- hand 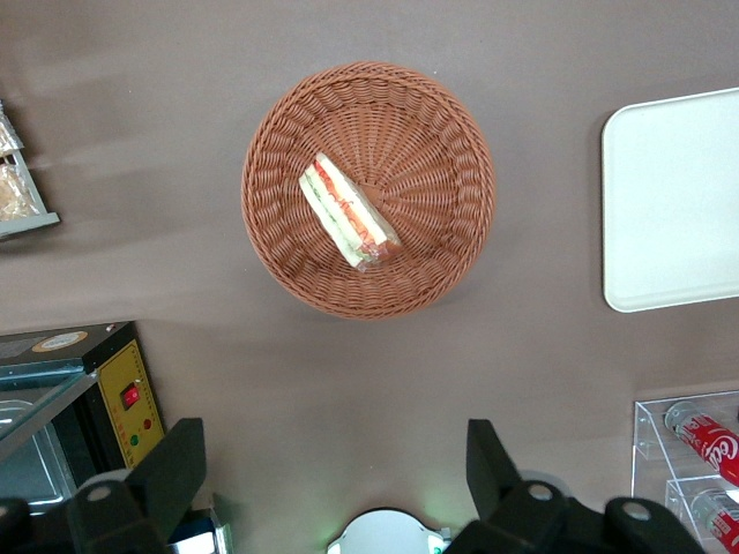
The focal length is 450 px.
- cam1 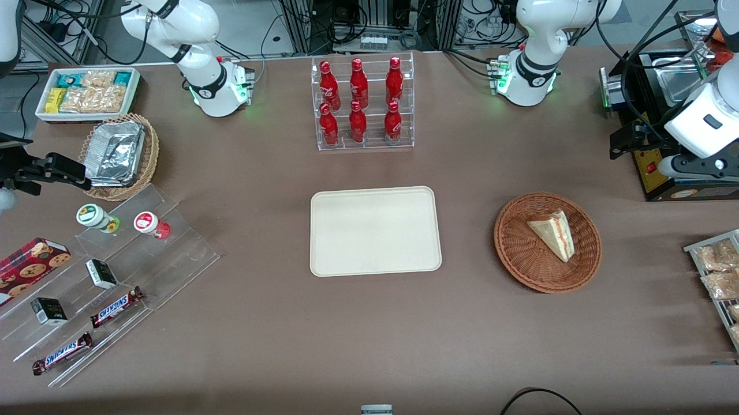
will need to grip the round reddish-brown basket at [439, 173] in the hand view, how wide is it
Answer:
In reality, the round reddish-brown basket at [439, 173] in the hand view is 28.9 cm wide.
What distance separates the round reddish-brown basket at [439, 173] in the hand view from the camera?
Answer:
The camera is separated from the round reddish-brown basket at [439, 173] in the hand view by 54.6 cm.
